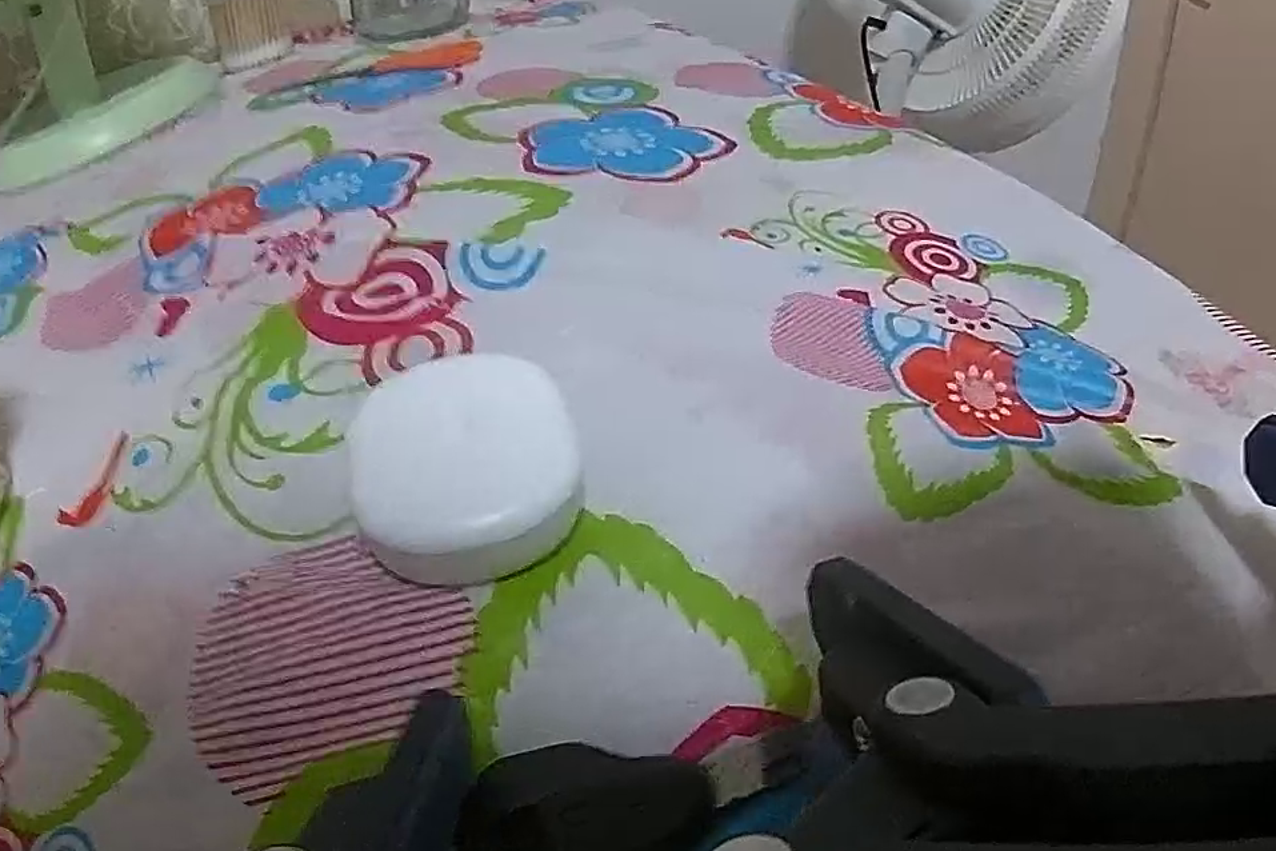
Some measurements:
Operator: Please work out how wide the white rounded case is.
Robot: I'd estimate 1.8 in.
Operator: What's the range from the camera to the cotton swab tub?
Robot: Around 17.5 in.
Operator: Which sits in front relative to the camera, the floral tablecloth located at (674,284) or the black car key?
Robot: That would be the black car key.
